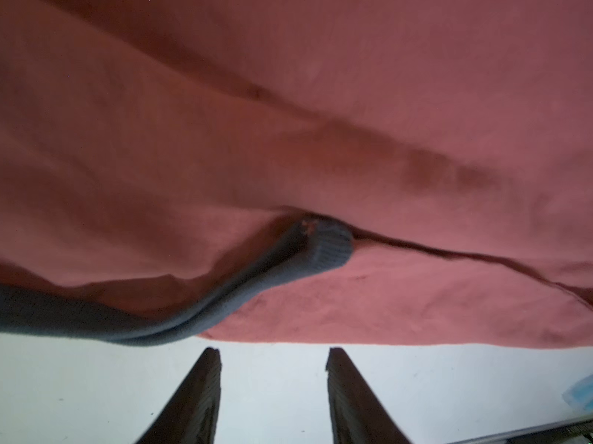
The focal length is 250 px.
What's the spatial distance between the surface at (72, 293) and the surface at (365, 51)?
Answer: About 15.1 cm.
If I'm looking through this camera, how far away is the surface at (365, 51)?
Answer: About 8.3 cm.
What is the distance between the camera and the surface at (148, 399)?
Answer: About 16.3 cm.
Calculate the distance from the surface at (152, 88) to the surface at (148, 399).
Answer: About 18.7 cm.
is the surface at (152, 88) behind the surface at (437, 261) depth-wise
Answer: No.
